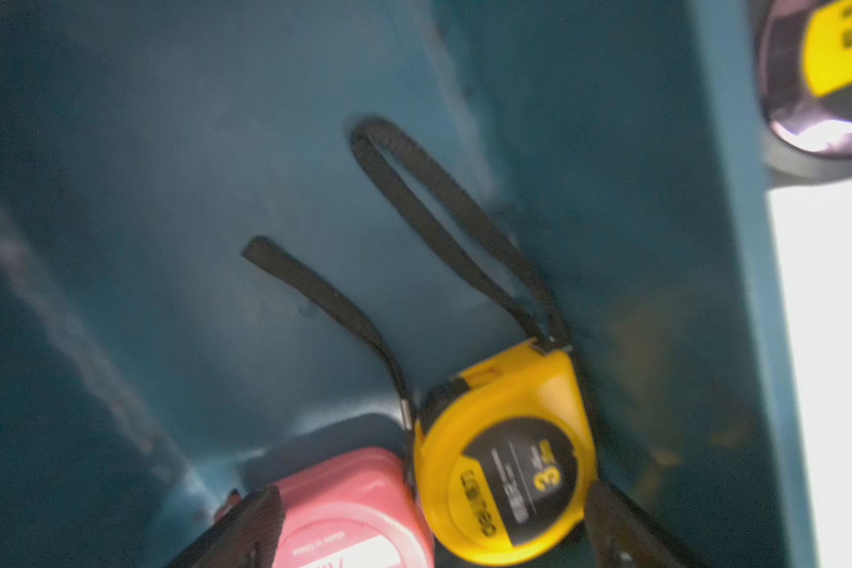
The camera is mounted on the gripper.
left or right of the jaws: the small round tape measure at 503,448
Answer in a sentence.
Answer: To bring the tool in line with the small round tape measure at 503,448, nudge it right.
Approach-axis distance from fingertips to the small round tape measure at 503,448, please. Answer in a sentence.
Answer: The forward distance from the fingertips along the tool axis to the small round tape measure at 503,448 is 0.9 cm.
